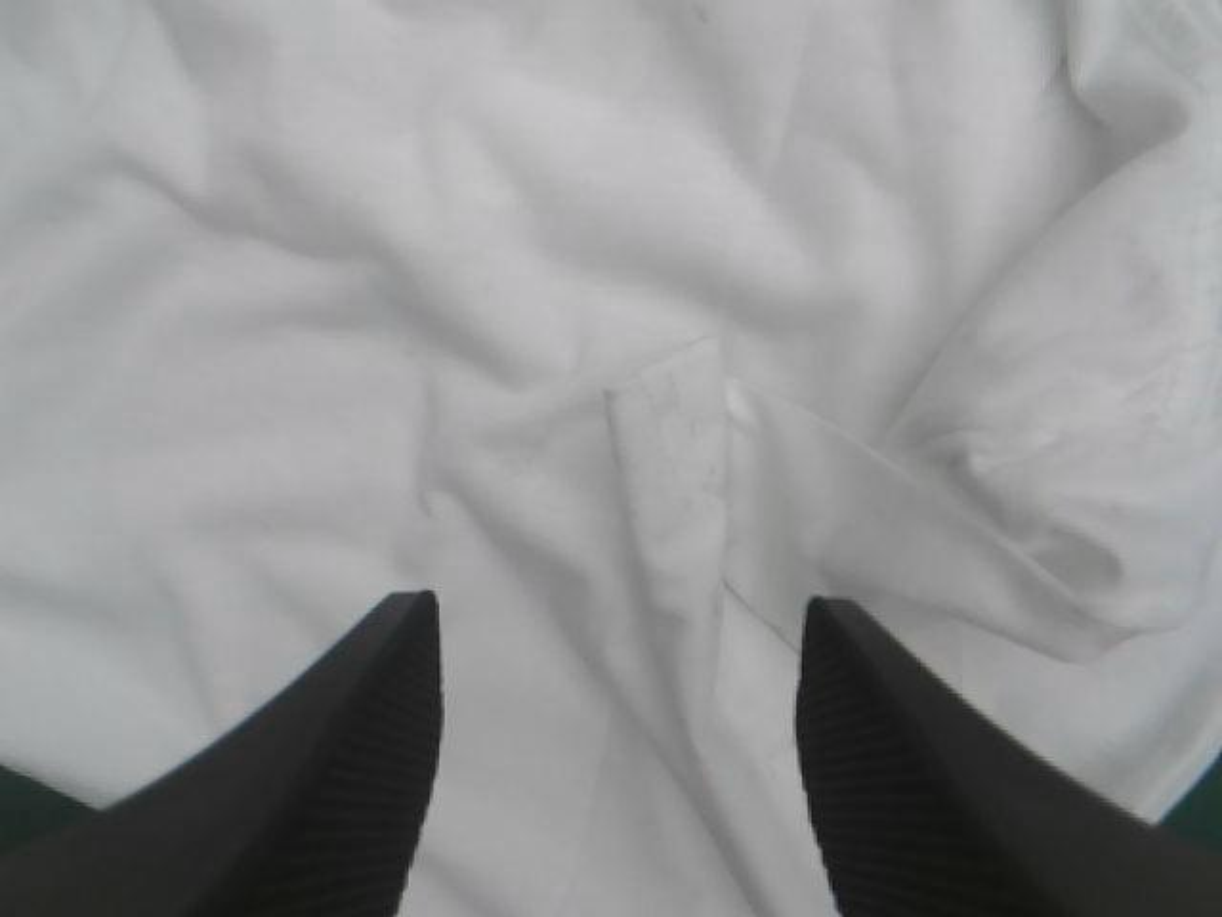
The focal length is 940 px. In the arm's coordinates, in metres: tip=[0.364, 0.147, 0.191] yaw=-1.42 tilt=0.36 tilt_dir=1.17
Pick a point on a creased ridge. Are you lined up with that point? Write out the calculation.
Creased ridge: at (669, 440)
Where the gripper would land: (745, 488)
Gap right in the picture ≈ -0.018 m
Gap up in the picture ≈ 0.009 m
Picture right, in the arm's axes = (cos(yaw), sin(yaw)) = (cos(-1.42), sin(-1.42)) = (0.150, -0.989)
Picture up, in the arm's axes = (-sin(yaw), cos(yaw)) = (0.989, 0.150)
Move = gap right × picture right + gap up × picture up = -0.018 × (0.150, -0.989) + 0.009 × (0.989, 0.150) = (0.006, 0.019) m
Target = tip + move = (0.364, 0.147) + (0.006, 0.019) = (0.370, 0.166) m
Distance to move = √(0.006² + 0.019²) = 0.01992 m
Lined up (within 0.02 m)? 0.01992 < 0.02, so yes
